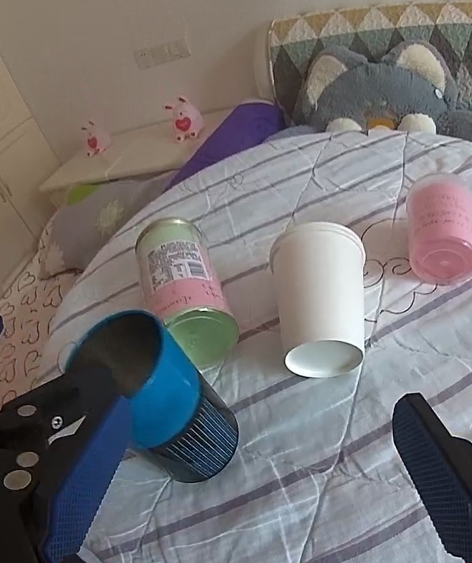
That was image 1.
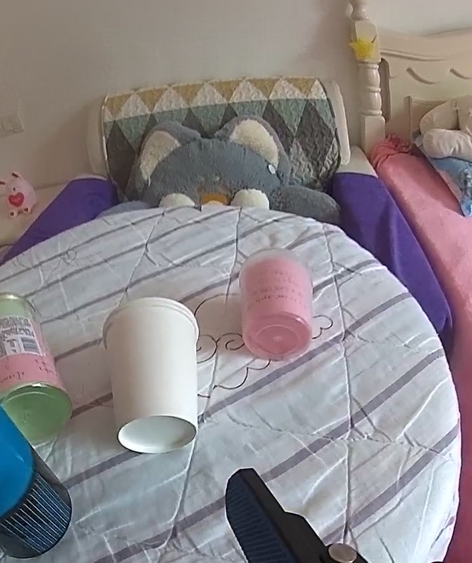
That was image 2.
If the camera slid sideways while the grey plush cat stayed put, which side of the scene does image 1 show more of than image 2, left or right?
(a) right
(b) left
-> b
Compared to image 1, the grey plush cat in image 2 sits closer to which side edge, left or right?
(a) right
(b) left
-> b
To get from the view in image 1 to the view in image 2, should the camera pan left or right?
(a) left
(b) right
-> b
